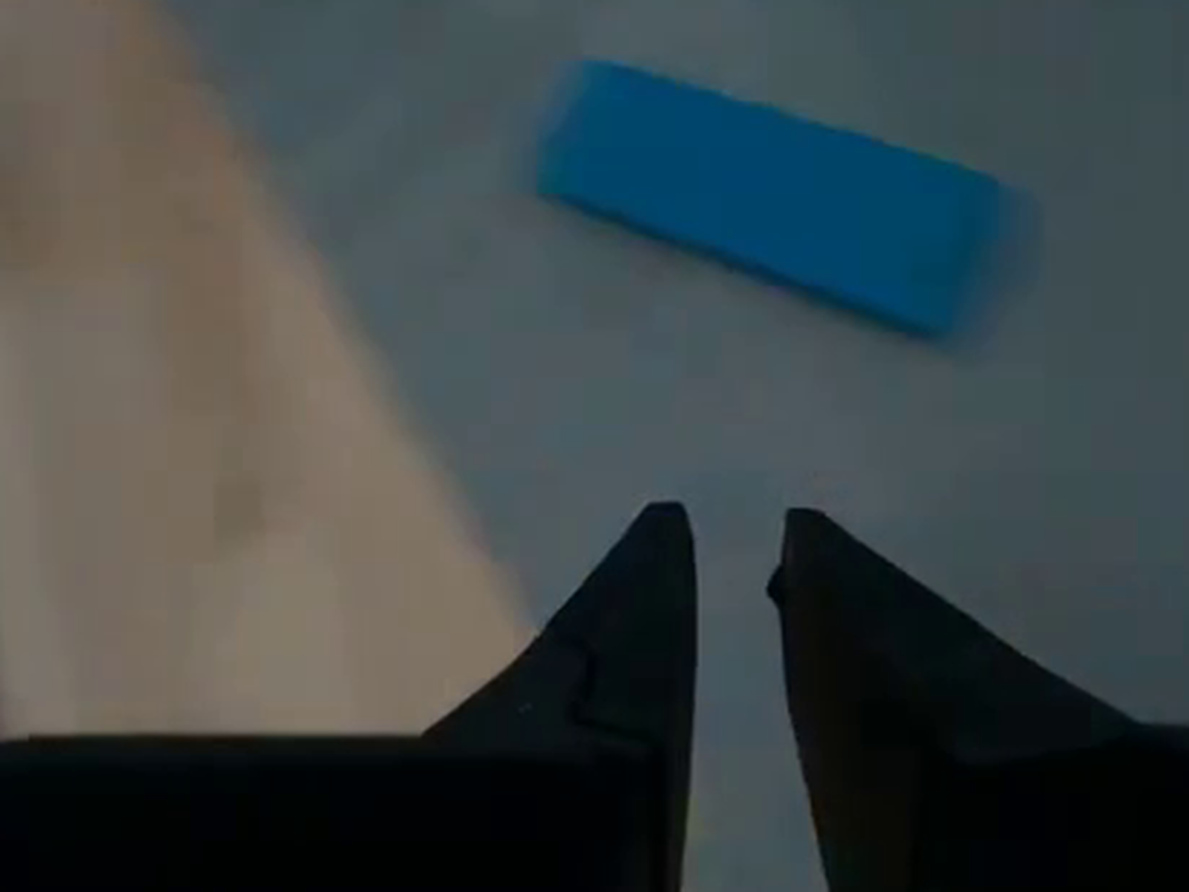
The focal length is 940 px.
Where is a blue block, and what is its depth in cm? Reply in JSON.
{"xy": [832, 212], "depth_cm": 18.0}
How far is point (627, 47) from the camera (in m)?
0.20
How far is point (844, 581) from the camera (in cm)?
8.3
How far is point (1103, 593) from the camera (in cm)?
15.5
